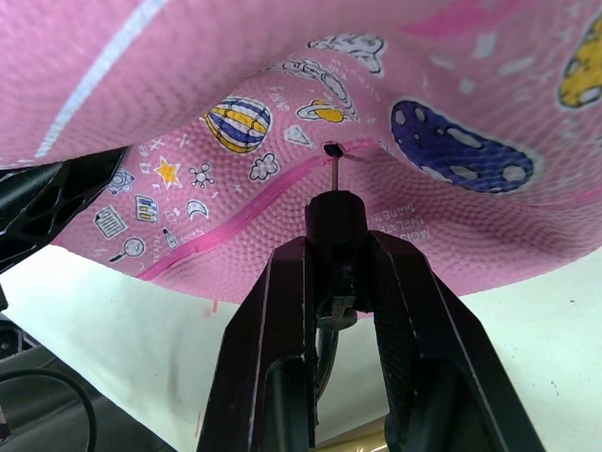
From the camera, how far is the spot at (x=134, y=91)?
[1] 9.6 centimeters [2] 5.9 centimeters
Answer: 2
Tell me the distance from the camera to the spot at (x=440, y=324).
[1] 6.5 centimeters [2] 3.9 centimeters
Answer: 1
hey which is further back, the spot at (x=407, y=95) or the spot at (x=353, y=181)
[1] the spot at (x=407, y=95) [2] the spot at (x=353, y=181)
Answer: 2
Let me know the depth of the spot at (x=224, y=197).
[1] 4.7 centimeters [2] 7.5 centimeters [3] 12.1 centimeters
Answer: 3
